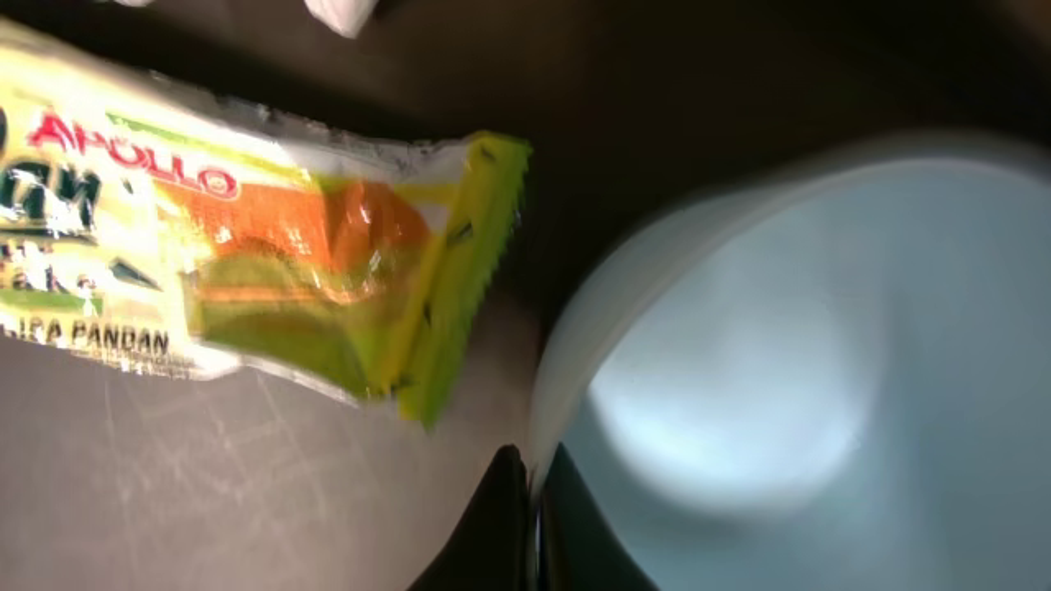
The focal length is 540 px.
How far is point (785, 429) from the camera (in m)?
0.14
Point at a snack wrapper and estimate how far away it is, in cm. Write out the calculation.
Pixel: (281, 265)
Edges: (198, 378), (261, 106)
Size in pixels = √((261 − 198)² + (378 − 106)²) = 279 px
True size ≈ 5.5 cm
Distance = focal length × true size / size in pixels = 540 × 5.5 / 279 = 10.6 cm
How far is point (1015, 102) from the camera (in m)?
0.14
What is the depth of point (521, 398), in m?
0.13
